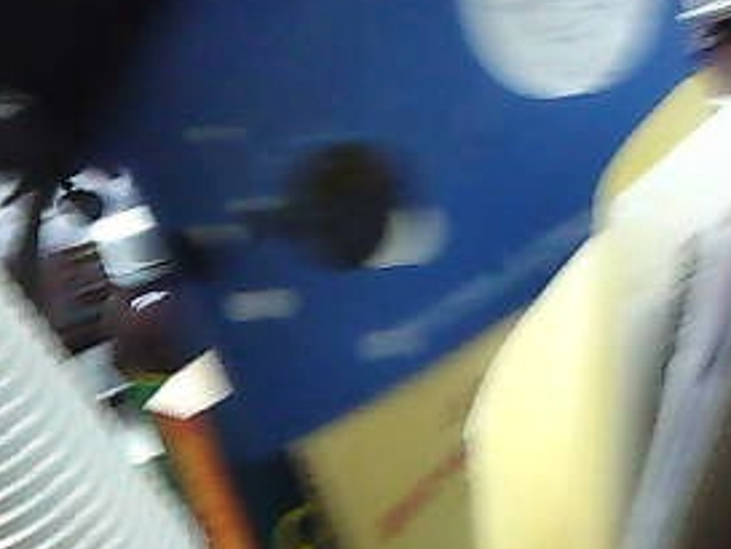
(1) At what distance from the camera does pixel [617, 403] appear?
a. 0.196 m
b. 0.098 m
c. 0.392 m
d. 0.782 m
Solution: a
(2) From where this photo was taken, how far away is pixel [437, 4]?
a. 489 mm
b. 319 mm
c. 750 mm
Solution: b
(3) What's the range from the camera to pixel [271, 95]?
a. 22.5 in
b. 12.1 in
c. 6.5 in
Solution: b
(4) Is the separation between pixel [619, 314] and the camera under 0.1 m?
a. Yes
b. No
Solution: b
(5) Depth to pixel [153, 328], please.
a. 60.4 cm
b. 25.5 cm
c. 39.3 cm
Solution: a
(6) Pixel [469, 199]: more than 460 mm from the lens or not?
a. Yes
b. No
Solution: b
